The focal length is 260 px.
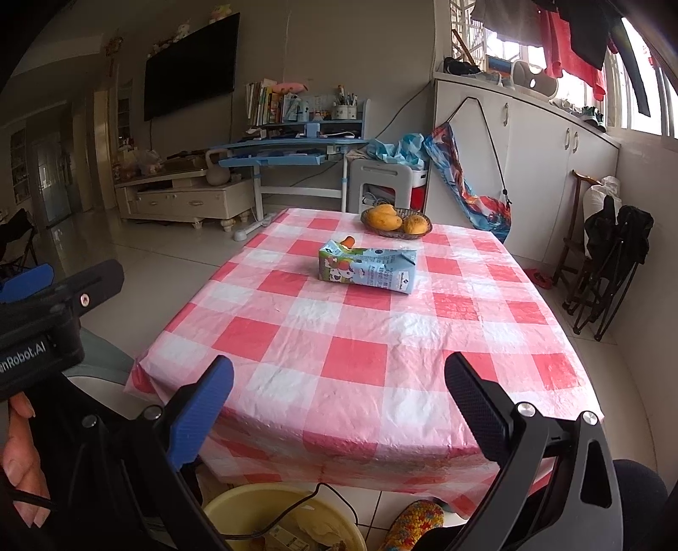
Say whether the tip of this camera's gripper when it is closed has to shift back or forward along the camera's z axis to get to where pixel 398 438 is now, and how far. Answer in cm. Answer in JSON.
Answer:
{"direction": "forward", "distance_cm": 3.1}

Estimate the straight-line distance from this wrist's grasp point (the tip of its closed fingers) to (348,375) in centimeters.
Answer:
9.2

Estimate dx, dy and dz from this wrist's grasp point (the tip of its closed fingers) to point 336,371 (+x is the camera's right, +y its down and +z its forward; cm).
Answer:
(-0.3, 3.8, 8.5)

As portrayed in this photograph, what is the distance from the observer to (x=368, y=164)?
3.940ft

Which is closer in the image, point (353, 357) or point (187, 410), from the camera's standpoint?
point (187, 410)

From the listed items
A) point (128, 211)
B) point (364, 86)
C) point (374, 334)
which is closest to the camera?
point (374, 334)

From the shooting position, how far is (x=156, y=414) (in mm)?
59

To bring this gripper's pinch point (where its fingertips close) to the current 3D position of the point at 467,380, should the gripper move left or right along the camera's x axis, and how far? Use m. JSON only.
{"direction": "right", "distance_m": 0.048}

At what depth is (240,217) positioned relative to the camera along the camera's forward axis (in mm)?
1661

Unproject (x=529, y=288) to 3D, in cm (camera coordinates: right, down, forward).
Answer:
(30.1, 0.5, 33.4)

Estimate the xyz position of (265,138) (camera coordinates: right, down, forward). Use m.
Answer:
(-0.428, -0.856, 1.313)

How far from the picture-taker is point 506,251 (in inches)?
17.46

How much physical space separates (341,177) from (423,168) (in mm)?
510

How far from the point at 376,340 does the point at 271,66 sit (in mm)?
1817

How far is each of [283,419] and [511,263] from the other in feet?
1.460

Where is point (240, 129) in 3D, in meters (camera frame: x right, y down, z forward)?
(-0.698, -1.094, 1.508)

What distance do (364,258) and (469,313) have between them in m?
0.147

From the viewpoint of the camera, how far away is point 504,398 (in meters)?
0.069

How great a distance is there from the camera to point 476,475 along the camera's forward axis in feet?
0.594

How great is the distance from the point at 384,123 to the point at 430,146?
0.390 m

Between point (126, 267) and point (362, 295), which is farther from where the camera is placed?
point (126, 267)

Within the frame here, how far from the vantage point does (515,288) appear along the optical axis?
331 millimetres

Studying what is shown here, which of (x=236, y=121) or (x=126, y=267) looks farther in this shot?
(x=236, y=121)

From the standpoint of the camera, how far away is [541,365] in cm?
20.5

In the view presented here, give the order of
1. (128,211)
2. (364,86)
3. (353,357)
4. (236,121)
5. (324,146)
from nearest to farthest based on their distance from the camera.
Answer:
(353,357) < (324,146) < (364,86) < (236,121) < (128,211)

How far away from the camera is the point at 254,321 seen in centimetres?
26.2

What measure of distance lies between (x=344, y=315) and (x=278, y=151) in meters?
1.117
